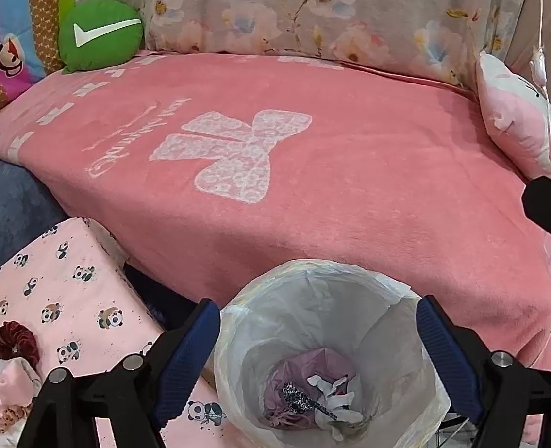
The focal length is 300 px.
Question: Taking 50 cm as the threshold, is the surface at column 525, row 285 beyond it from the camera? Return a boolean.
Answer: false

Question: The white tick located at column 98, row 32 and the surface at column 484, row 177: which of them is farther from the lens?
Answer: the white tick located at column 98, row 32

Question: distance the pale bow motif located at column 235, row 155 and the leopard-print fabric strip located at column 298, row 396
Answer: about 40 cm

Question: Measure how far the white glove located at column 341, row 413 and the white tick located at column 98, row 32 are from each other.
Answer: about 129 cm

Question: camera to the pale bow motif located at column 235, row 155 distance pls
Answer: about 45 cm

